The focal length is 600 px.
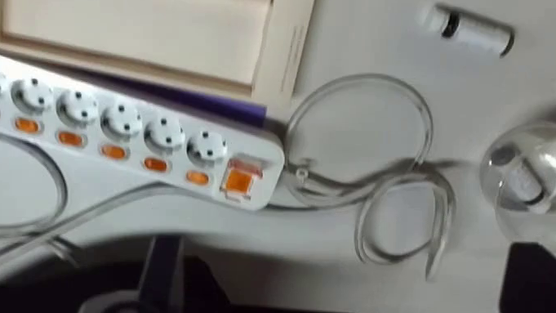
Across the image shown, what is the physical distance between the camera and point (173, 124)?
0.567 m

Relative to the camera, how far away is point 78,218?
61.6 centimetres

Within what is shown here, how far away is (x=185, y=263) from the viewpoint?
0.613 m

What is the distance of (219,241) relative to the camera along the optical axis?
2.101ft

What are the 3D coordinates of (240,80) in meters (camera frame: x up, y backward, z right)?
(0.073, -0.580, -0.037)

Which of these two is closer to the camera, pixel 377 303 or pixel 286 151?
pixel 286 151

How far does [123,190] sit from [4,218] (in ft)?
0.432

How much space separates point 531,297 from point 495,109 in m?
0.494

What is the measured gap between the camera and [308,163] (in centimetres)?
61.7

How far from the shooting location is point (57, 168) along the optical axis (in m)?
0.598

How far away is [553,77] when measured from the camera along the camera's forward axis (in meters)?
0.606

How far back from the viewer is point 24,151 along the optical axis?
23.19 inches

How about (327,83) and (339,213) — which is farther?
(339,213)

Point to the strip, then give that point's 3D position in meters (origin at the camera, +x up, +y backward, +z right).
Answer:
(238, 179), at (-0.022, -0.574, -0.038)

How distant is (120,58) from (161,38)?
0.044 metres

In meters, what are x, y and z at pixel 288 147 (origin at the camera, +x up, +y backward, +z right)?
(0.009, -0.609, 0.010)

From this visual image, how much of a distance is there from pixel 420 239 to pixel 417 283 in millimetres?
57

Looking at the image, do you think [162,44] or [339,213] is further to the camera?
[339,213]
